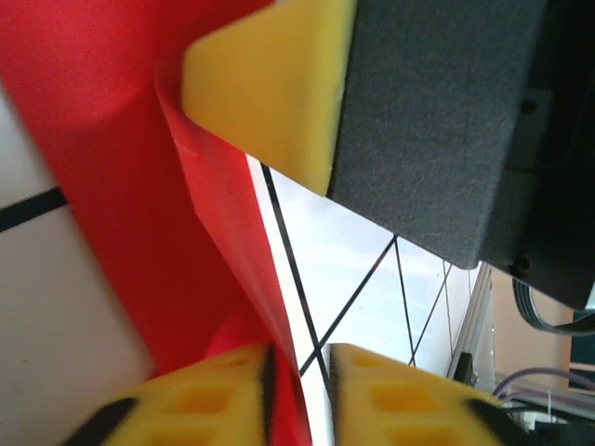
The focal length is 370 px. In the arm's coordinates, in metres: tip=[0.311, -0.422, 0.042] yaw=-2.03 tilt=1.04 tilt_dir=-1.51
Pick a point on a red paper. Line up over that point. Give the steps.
Red paper: pixel (165, 213)
Spot straight below the gripper: (222, 338)
Gap right in the image ≈ -0.019 m
Gap up in the image ≈ 0.036 m
Image right, in the arm's axes = (cos(yaw), sin(yaw)) = (cos(-2.03), sin(-2.03)) = (-0.443, -0.896)
Image up, in the arm's axes = (-sin(yaw), cos(yaw)) = (0.896, -0.443)
Move = gap right * image right + gap up * image up = -0.019 * (-0.443, -0.896) + 0.036 * (0.896, -0.443) = (0.041, 0.001) m
Target = tip + move = (0.311, -0.422) + (0.041, 0.001) = (0.352, -0.421) m
Length of the move = sqrt(0.041^2 + 0.001^2) = 0.041 m
Lined up to begin with (within 0.02 m)? 0.041 >= 0.02, so no
